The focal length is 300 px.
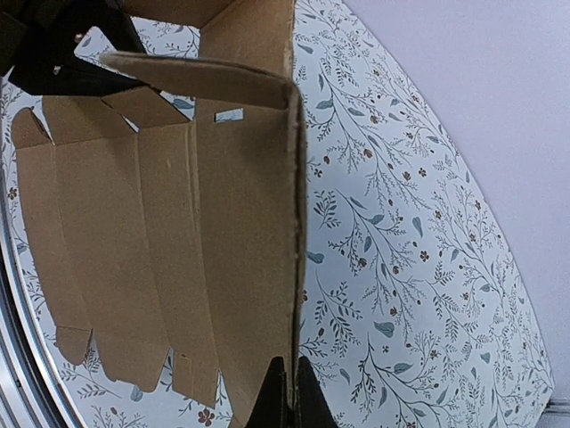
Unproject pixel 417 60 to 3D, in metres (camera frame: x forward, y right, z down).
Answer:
(0.526, 0.266, -0.308)

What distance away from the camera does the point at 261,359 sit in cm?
13.0

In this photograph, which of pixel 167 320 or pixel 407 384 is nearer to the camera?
pixel 167 320

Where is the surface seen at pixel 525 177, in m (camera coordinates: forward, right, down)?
(0.425, 0.427, -0.061)

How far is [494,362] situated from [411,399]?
0.658 feet

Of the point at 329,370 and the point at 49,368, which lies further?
the point at 329,370

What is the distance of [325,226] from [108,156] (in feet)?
0.858

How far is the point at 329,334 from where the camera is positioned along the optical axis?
1.066ft

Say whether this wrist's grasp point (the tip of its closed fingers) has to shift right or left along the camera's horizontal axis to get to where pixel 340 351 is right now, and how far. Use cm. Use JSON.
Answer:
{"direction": "right", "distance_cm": 6.1}

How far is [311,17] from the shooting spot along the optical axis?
0.527 meters

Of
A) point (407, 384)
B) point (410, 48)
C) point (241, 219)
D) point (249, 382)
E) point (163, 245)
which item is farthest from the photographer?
point (410, 48)

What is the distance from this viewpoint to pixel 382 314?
355mm

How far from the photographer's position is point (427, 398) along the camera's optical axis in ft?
1.090

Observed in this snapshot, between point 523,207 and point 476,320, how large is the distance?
0.752 ft

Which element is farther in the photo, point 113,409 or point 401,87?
point 401,87

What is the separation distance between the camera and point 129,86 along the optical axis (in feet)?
0.479

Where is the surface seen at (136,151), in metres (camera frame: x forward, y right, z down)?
(0.176, -0.096, -0.039)

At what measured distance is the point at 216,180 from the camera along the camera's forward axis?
0.148 meters

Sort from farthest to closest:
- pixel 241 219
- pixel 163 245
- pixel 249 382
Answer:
pixel 163 245 > pixel 249 382 > pixel 241 219

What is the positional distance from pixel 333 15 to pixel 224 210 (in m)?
0.603

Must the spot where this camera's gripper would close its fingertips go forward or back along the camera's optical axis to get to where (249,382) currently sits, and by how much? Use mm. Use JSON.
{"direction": "forward", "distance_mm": 57}

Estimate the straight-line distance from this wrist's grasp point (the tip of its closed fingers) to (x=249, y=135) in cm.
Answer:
8.5

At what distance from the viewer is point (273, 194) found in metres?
0.101

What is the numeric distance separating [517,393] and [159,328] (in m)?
0.617

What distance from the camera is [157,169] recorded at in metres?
0.179

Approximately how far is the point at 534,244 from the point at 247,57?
1.964 ft

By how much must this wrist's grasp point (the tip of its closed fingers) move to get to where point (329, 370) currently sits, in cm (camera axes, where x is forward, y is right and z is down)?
(21.7, 4.8, 12.6)
